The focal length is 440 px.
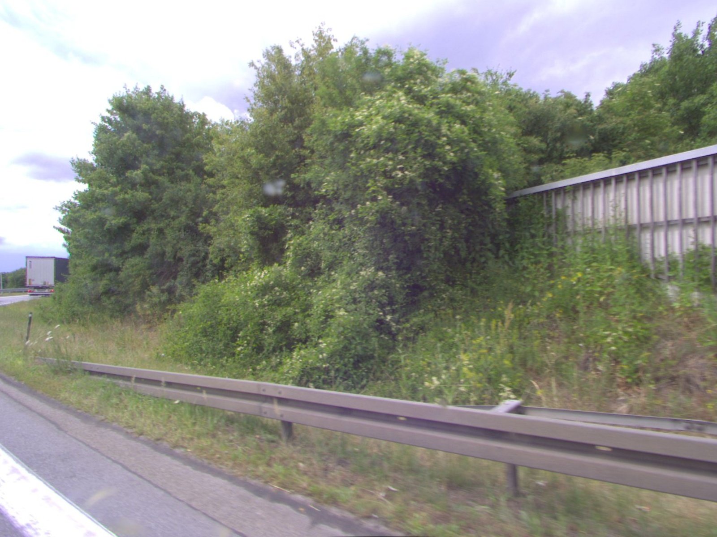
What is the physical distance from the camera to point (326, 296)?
8.44 meters

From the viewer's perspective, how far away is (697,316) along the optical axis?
5609 millimetres

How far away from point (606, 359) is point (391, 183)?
3877 mm

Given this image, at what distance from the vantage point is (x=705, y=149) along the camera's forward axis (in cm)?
560

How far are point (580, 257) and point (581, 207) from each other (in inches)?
36.8

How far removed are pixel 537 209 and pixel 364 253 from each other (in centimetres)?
336

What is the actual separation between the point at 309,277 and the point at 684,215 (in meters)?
7.01

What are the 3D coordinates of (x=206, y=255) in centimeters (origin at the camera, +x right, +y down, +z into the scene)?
(-513, -41, 1525)

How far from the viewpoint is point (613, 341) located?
5.36 meters

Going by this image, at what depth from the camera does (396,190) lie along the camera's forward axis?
707 centimetres

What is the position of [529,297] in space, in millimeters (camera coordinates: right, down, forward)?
(2866, 471, 7227)

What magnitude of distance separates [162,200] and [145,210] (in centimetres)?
86

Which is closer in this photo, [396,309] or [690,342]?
[690,342]

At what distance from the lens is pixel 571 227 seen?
7.69 metres

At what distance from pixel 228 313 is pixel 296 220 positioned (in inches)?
107

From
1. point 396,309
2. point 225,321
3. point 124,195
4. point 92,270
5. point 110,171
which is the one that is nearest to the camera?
point 396,309

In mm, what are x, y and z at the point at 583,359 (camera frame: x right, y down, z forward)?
(2933, 1143, 5579)

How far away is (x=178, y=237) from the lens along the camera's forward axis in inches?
602

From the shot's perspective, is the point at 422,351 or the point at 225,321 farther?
the point at 225,321

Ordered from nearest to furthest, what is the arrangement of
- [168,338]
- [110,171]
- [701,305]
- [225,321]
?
[701,305], [225,321], [168,338], [110,171]

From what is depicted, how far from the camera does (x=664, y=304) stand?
19.4 feet

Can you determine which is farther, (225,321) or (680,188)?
(225,321)

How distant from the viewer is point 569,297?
6.60m
